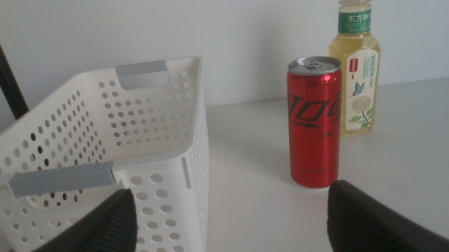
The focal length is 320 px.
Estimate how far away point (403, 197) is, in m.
0.347
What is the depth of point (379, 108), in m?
0.543
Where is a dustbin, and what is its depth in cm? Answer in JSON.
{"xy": [106, 141], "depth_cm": 49.1}
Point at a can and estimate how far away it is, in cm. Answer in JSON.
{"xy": [315, 122], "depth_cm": 32.3}
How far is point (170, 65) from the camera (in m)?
0.452
